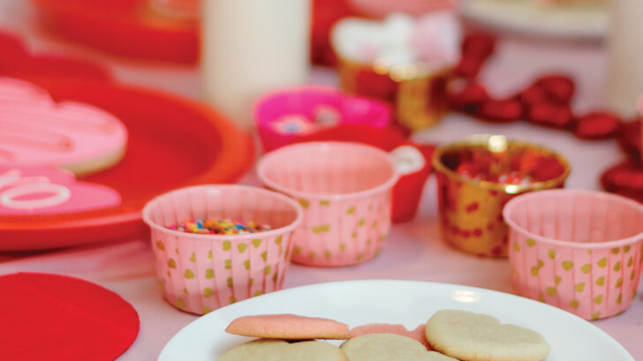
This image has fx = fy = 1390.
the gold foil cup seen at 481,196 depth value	75.9 cm.
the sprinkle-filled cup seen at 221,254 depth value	67.3 cm.
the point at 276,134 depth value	85.9 cm.
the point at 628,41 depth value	100.6 cm.
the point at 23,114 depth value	86.5 cm.
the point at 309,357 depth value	58.7 cm.
